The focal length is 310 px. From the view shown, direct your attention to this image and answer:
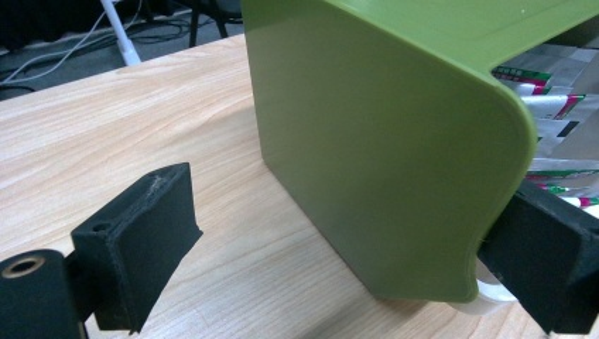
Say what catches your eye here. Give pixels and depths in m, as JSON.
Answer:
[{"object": "white drawer lip", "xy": [488, 297], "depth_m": 0.096}, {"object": "green wall", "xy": [382, 149], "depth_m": 0.101}]

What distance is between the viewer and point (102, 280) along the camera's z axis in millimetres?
63

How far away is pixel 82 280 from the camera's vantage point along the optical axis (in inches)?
2.38

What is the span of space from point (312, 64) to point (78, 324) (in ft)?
0.333

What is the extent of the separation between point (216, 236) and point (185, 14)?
1.947 metres

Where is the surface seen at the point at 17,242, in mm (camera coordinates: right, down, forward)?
(-168, 44, 181)

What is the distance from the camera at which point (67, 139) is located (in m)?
0.241

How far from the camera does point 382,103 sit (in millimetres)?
92

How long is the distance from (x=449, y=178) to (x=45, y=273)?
9.2 cm

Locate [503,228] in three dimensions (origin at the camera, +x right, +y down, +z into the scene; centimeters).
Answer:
(5.0, 1.4, 7.4)

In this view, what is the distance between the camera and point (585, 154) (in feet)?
0.468

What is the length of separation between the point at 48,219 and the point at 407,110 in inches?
8.73

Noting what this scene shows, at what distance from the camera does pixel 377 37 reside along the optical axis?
0.083 m

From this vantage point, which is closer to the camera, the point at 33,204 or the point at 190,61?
the point at 33,204

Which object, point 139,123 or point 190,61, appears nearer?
point 139,123

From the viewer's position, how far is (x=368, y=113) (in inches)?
3.92

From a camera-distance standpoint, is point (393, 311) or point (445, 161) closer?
point (445, 161)

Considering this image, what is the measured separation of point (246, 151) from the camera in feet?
0.753
